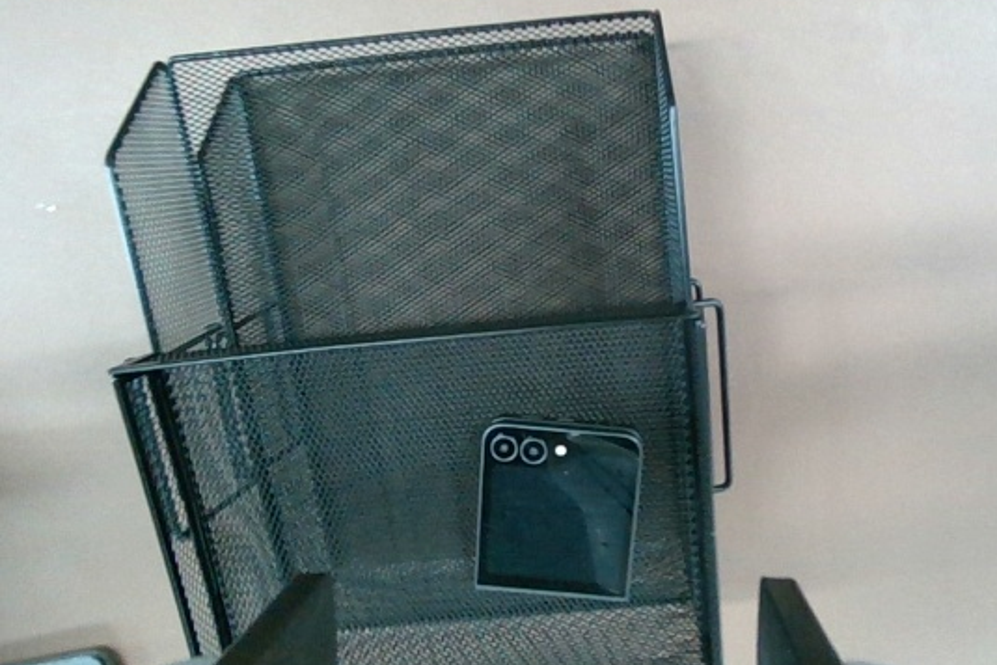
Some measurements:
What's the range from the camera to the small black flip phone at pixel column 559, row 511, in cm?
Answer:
32.8 cm.
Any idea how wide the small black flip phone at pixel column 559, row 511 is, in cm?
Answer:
7.1 cm.
